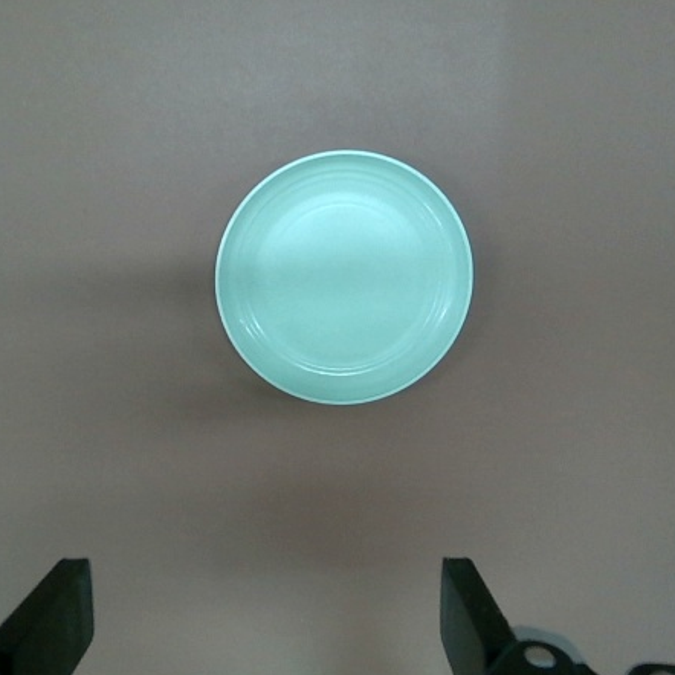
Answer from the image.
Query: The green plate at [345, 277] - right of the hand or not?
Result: yep
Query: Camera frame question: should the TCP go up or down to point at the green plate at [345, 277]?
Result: Needs to go up.
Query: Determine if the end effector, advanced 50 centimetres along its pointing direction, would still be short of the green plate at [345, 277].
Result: nope
